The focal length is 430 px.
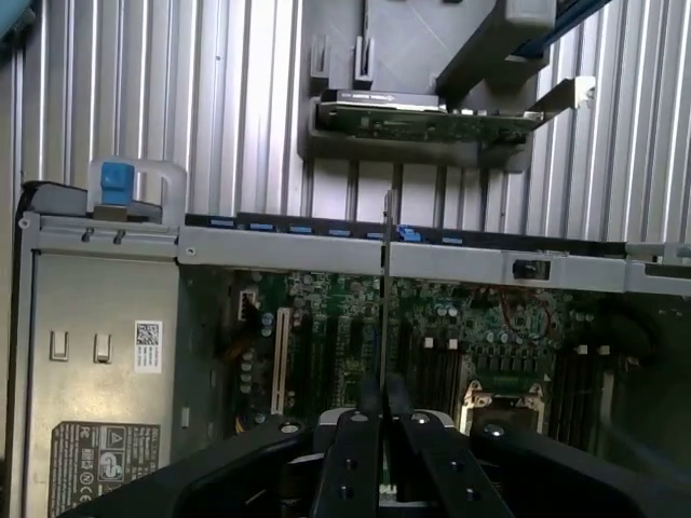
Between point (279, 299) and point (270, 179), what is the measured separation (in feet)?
0.338

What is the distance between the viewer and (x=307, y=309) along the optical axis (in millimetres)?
357

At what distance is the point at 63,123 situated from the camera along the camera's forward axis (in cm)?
34.8

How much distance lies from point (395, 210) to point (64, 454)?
11.32 inches

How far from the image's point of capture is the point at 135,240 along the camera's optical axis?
0.198 metres

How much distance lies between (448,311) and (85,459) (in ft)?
0.880

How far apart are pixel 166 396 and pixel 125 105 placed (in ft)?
0.863

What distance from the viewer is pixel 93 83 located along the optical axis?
1.144 ft

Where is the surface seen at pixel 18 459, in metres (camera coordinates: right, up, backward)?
(-0.155, -0.093, -0.201)

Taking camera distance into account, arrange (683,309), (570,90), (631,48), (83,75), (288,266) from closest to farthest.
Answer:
1. (288,266)
2. (570,90)
3. (683,309)
4. (83,75)
5. (631,48)

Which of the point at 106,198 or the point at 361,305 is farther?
the point at 361,305

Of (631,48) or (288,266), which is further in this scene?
(631,48)

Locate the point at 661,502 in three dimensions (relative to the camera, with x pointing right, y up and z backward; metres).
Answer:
(0.055, -0.041, -0.073)

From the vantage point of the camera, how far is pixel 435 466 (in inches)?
3.30

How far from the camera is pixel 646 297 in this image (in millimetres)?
336

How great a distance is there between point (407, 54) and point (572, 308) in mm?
265

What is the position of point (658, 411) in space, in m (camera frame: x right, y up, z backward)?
(0.244, -0.115, -0.326)

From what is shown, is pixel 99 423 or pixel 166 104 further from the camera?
pixel 166 104

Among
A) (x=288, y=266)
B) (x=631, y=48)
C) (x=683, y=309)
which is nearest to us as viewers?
(x=288, y=266)

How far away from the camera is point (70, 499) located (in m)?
0.204

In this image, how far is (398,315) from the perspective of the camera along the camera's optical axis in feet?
1.191

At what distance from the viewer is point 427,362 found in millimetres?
365

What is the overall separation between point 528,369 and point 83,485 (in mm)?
334
